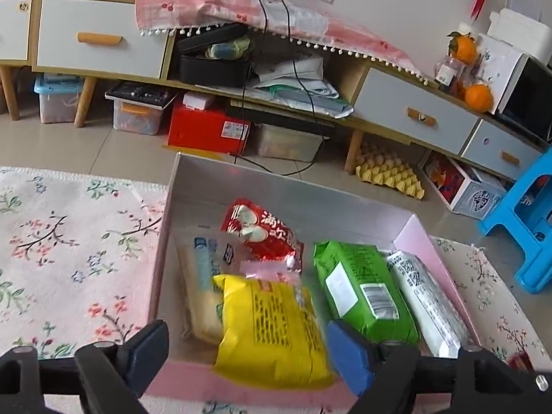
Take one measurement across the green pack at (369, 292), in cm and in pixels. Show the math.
Actual size ≈ 5.2 cm
Edges: (331, 311), (394, 281)
Size in the image = sqrt((394 - 331)^2 + (311 - 281)^2) = 70 px
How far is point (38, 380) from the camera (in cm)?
7.3
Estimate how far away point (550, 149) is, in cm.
96.6
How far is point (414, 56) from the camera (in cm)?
109.0
